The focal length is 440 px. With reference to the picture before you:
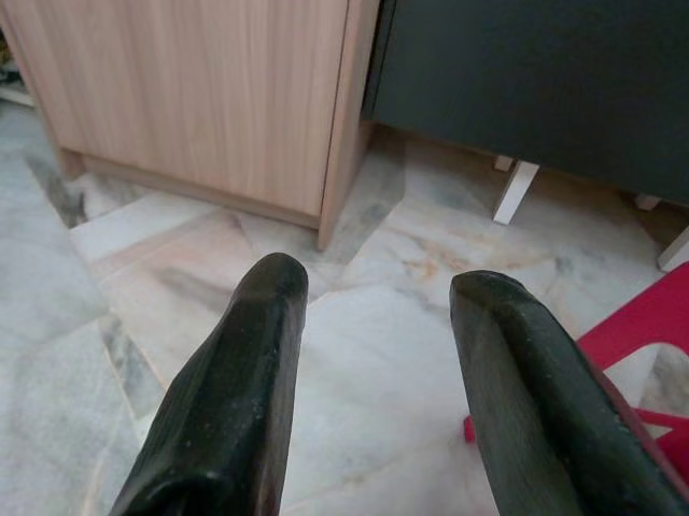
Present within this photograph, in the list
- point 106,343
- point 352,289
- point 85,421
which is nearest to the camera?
point 85,421

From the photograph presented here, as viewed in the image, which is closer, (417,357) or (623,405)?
(623,405)

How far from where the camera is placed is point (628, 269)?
1.010 meters

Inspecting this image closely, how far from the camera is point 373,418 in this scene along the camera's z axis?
0.664 m

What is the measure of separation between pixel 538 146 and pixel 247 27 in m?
0.552

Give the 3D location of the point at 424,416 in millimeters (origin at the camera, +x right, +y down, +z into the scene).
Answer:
(118, 250, 679)

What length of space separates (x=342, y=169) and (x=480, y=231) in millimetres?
398

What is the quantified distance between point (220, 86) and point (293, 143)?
143mm

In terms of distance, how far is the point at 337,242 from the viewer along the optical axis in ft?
3.025

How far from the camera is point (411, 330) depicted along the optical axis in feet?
2.601

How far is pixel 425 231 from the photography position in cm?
99.3

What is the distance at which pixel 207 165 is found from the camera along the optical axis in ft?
2.633

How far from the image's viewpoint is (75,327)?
69.6 centimetres

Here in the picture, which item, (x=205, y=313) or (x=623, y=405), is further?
(x=205, y=313)

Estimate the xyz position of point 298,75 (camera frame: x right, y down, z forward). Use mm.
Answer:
(-75, -270, 646)

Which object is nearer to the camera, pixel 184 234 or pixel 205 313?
pixel 205 313

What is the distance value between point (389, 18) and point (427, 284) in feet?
1.598

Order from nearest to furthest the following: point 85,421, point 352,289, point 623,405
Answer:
point 623,405 → point 85,421 → point 352,289

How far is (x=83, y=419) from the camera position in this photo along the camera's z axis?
602mm

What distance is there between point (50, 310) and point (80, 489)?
0.306m

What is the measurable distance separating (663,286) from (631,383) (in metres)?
0.535

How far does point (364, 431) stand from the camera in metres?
0.648

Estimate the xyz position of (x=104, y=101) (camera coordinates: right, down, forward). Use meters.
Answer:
(-0.429, -0.273, 0.759)
